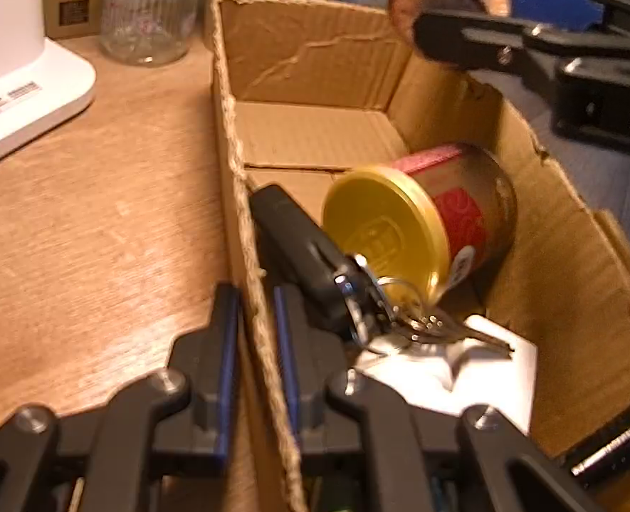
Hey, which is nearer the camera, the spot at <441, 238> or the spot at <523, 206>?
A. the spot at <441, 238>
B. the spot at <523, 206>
A

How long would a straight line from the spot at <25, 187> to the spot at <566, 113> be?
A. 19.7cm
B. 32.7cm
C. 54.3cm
A

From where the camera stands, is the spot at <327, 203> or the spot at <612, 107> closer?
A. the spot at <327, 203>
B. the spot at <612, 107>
B

